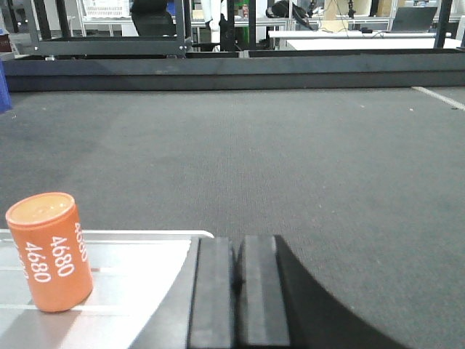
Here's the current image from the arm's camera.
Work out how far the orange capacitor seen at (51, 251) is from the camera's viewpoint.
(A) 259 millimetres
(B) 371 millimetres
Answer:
A
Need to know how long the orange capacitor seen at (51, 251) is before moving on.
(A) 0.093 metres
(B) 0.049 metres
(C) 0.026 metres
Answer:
A
